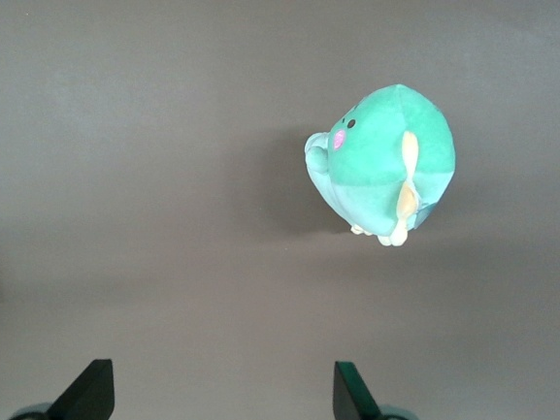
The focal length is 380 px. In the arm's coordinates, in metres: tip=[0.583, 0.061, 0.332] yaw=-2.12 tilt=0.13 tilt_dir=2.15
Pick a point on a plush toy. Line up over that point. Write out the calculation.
Plush toy: pixel (381, 169)
Where the gripper would land: (254, 221)
Error right in the picture ≈ 0.107 m
Error up in the picture ≈ 0.077 m
Picture right, in the arm's axes = (cos(yaw), sin(yaw)) = (cos(-2.12), sin(-2.12)) = (-0.522, -0.853)
Picture up, in the arm's axes = (-sin(yaw), cos(yaw)) = (0.853, -0.522)
Move = error right × picture right + error up × picture up = 0.107 × (-0.522, -0.853) + 0.077 × (0.853, -0.522) = (0.010, -0.131) m
New position = tip + move = (0.583, 0.061) + (0.010, -0.131) = (0.593, -0.070) m
Distance to move = √(0.010² + (-0.131)²) = 0.131 m
Already lined up (within 0.02 m)? 0.131 ≥ 0.02, so no
